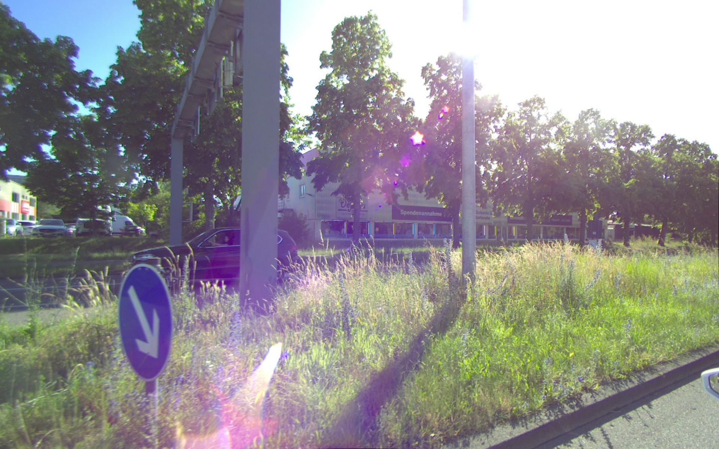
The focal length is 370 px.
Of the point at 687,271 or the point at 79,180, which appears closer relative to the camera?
the point at 687,271

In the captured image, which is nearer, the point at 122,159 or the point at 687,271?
the point at 687,271

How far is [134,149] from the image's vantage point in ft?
62.2

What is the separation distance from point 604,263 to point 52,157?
28.8 metres

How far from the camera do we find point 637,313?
5155 millimetres

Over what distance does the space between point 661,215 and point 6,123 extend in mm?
67795

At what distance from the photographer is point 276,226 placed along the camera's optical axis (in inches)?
209

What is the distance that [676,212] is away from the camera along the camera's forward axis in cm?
5313

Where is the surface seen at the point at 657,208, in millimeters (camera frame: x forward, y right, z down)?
(44782, 35867, -2143)

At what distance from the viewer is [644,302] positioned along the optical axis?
5.78 metres

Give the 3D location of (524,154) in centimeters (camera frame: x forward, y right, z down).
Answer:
(3504, 1539, -663)

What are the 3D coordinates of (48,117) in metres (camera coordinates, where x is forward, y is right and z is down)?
(18.91, -16.10, -5.41)

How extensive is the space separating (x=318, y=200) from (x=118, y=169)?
16707 mm

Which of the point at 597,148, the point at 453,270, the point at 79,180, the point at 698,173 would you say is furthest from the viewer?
the point at 698,173

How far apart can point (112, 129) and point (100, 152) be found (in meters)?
6.10

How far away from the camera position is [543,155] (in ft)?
119

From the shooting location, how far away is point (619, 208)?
1664 inches

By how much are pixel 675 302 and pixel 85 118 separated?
24.3 meters

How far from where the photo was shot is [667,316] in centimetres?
520

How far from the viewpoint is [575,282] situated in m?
5.99

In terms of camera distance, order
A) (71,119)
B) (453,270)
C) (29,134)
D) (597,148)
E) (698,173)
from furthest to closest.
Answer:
1. (698,173)
2. (597,148)
3. (71,119)
4. (29,134)
5. (453,270)

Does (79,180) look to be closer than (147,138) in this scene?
No

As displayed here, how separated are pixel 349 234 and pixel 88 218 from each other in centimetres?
1903
